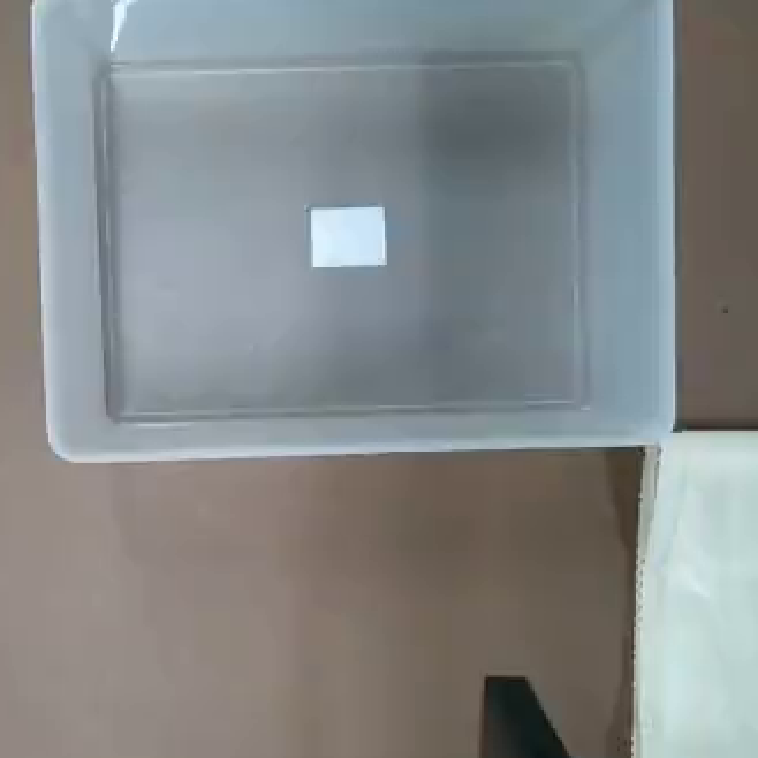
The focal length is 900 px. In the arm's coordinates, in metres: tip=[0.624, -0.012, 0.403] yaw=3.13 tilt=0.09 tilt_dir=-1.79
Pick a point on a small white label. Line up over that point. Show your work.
Small white label: at (346, 236)
Spot straight below the gripper: (256, 458)
Gap right in the image ≈ 0.057 m
Gap up in the image ≈ 0.139 m
Image right, in the arm's axes = (cos(yaw), sin(yaw)) = (cos(3.13), sin(3.13)) = (-1.000, 0.012)
Image up, in the arm's axes = (-sin(yaw), cos(yaw)) = (-0.012, -1.000)
Move = gap right × image right + gap up × image up = 0.057 × (-1.000, 0.012) + 0.139 × (-0.012, -1.000) = (-0.059, -0.138) m
New position = tip + move = (0.624, -0.012) + (-0.059, -0.138) = (0.565, -0.150) m
Distance to move = √((-0.059)² + (-0.138)²) = 0.150 m
Lined up before moving (within 0.02 m)? 0.150 ≥ 0.02, so no
